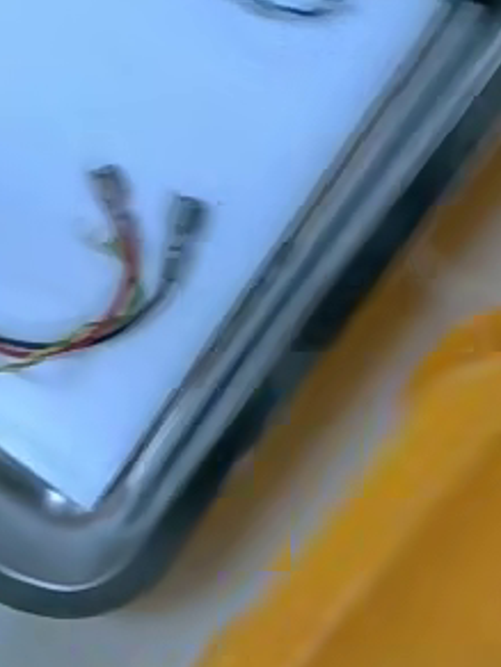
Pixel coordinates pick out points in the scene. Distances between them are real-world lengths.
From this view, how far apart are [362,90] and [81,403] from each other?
0.378 ft

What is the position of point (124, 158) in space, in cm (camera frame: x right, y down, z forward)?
(-3.2, -4.5, 23.7)

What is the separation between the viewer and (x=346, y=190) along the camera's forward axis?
0.22 m

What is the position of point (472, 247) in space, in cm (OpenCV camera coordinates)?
(5.7, -2.2, 22.8)

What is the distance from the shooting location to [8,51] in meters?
0.23

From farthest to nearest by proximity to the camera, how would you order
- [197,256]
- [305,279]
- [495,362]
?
[197,256] > [305,279] > [495,362]

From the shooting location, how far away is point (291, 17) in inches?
8.66

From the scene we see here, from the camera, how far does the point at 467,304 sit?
9.12 inches

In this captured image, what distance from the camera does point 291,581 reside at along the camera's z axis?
18.7 centimetres

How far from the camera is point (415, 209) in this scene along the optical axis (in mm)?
199

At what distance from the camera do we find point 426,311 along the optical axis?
23.4 centimetres

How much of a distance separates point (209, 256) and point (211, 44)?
2.10 inches

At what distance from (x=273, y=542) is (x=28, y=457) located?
2.95 inches

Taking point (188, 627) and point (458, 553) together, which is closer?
point (458, 553)

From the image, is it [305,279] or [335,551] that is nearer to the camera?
[335,551]

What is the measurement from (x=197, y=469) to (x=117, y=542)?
0.119 feet

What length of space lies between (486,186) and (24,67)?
0.12 m

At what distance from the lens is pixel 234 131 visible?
9.04 inches

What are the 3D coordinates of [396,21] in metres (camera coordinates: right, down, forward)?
(0.035, -0.075, 0.216)

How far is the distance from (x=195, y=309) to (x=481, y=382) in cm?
9.7

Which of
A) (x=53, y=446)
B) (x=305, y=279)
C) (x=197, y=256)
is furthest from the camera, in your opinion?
(x=53, y=446)

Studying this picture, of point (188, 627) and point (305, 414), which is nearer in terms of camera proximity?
point (305, 414)

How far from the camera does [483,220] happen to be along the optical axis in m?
0.23
